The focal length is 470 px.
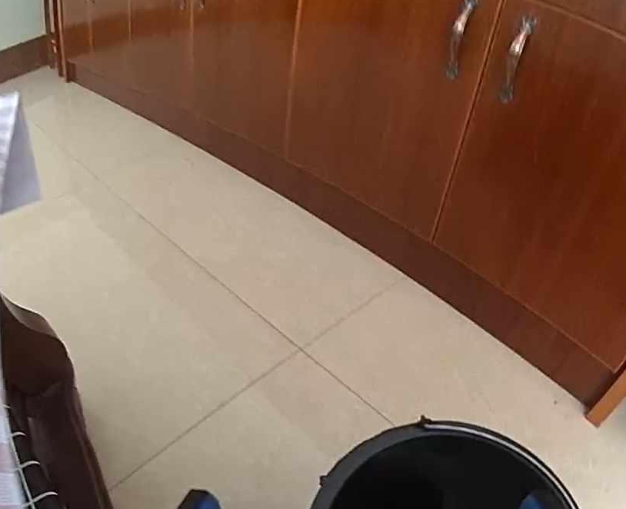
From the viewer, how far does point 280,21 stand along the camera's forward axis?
84.9 centimetres

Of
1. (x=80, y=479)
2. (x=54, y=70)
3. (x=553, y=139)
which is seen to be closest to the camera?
(x=80, y=479)

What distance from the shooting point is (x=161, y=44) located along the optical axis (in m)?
1.185

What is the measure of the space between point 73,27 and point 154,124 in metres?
0.795

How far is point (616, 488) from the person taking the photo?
1.815ft

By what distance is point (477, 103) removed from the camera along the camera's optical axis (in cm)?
63.5

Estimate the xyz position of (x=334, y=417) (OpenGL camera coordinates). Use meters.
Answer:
(0.030, -0.231, -0.641)

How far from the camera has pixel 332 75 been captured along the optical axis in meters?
0.816

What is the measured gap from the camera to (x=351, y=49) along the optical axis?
0.759 meters

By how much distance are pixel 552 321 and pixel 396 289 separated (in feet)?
0.978

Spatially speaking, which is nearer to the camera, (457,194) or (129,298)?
(457,194)

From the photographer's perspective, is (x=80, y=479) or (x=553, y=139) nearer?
(x=80, y=479)

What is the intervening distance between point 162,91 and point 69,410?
3.390ft

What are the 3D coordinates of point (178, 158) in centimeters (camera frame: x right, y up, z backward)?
(-35.9, 27.0, -122.1)

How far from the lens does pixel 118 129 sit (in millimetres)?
1394

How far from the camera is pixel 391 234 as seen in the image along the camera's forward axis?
880 millimetres

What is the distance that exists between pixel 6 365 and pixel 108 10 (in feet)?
4.450

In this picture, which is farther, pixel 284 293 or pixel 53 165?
pixel 53 165

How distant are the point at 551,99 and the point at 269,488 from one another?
0.636 m

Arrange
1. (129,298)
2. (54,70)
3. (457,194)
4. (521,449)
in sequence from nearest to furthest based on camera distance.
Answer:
(521,449) → (457,194) → (129,298) → (54,70)

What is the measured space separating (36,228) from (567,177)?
3.509ft

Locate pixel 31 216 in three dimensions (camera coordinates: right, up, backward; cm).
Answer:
(-69.2, 13.5, -101.9)

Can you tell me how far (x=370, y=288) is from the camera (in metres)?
0.862
